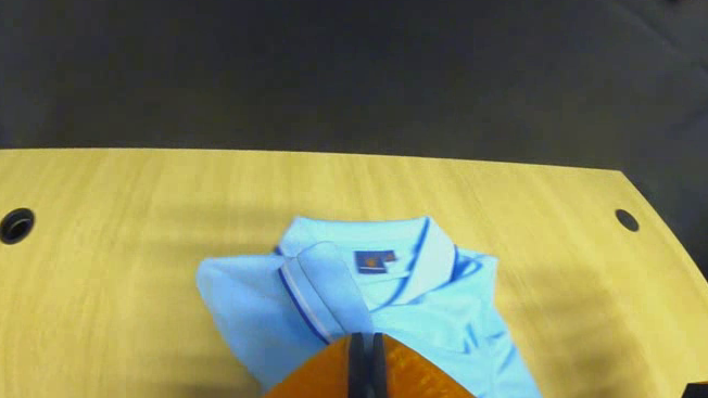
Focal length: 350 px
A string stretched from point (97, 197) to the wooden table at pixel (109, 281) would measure 12.0 cm.
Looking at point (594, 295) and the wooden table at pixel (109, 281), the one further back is point (594, 295).
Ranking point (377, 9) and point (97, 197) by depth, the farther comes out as point (97, 197).
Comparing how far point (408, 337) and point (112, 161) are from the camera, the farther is point (112, 161).
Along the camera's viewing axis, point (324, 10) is 25.9 cm out.
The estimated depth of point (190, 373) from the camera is 21.9 cm.
